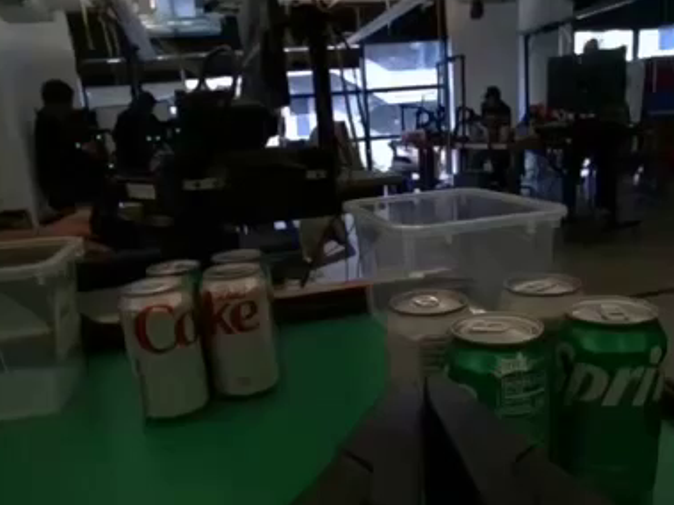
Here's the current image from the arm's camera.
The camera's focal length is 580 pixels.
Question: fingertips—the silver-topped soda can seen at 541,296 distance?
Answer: ~12.4 inches

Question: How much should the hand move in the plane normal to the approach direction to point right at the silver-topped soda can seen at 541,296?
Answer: right by 4.9 inches; down by 3.2 inches

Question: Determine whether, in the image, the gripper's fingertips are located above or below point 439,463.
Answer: above

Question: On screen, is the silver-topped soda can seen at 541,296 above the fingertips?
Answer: yes

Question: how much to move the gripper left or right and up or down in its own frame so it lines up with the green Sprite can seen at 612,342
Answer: right by 5.6 inches; down by 3.2 inches

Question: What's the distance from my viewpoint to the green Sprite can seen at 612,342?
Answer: ~13.0 inches

